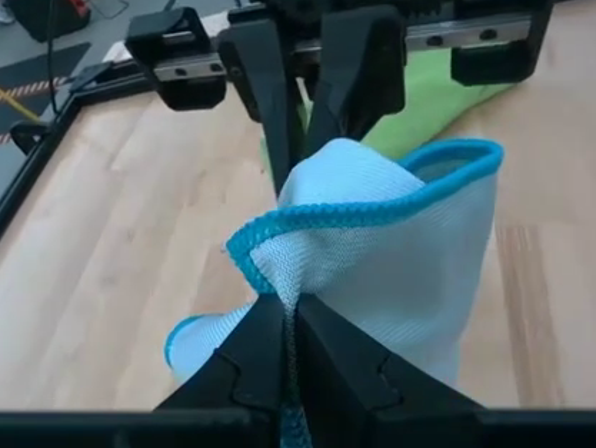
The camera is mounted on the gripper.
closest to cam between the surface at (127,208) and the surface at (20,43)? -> surface at (127,208)
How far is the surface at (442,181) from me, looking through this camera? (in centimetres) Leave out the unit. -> 12.4
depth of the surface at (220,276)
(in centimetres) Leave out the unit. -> 39.8
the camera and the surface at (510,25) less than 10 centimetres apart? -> nope
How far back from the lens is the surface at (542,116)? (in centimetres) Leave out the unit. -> 41.4
